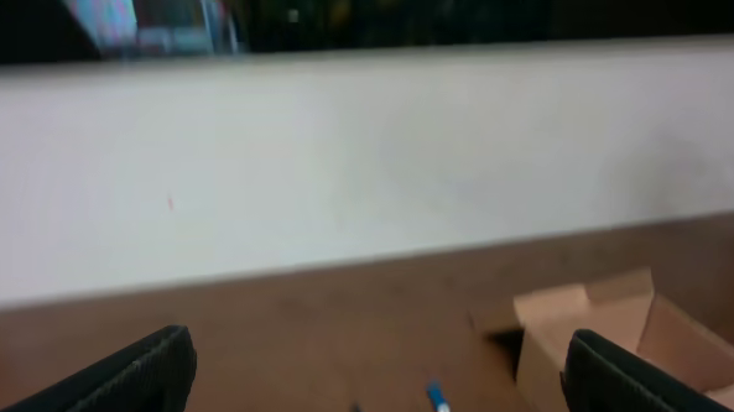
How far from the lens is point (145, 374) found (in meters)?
0.078

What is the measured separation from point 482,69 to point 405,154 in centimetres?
19.5

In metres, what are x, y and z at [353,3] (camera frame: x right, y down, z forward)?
(-0.022, -0.327, 0.646)

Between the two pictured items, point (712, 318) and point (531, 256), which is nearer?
point (712, 318)

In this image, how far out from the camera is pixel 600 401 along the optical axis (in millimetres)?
79

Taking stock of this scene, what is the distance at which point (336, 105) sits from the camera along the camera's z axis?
26.64 inches

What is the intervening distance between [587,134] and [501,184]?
0.195m

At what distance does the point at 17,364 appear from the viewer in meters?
0.605

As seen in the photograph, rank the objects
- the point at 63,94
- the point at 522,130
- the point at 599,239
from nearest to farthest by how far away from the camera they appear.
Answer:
1. the point at 63,94
2. the point at 522,130
3. the point at 599,239

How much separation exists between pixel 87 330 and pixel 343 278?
1.415 ft

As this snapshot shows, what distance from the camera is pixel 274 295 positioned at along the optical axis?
2.378 ft

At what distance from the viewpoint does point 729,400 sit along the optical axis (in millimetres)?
382

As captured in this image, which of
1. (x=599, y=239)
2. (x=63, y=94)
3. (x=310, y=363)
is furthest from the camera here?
(x=599, y=239)

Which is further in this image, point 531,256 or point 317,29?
point 531,256

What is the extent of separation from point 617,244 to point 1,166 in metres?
1.118

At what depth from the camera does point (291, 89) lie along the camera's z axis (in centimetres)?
65.8

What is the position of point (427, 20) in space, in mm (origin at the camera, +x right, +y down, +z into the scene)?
(102, -313, 674)

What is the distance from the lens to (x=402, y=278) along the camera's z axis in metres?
0.745

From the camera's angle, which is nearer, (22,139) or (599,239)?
(22,139)

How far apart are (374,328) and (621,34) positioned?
27.71 inches

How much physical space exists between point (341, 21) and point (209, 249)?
46.6 centimetres

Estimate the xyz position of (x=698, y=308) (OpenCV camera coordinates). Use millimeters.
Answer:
(527, 163, 619)

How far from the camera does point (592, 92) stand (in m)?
0.741
